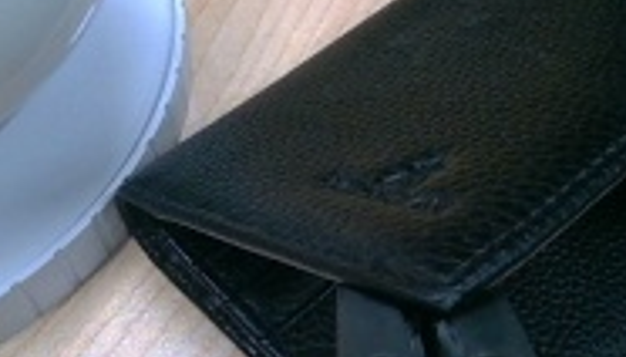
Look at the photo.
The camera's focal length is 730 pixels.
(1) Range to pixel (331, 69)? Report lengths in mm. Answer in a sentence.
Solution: From the lens, pixel (331, 69) is about 152 millimeters away.
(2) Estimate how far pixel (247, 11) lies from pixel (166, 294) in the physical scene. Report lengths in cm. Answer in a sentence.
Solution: The distance from pixel (166, 294) to pixel (247, 11) is 8.2 centimeters.
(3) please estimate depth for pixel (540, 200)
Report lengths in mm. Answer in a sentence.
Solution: From the viewpoint of this photo, pixel (540, 200) is 91 millimeters away.
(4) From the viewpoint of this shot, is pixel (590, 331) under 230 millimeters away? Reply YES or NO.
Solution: YES
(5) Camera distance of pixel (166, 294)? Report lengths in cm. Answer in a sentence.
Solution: The range from the camera to pixel (166, 294) is 15.3 centimeters.
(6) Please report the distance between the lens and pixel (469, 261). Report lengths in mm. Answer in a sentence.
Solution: Pixel (469, 261) lies at roughly 85 millimeters from the camera.
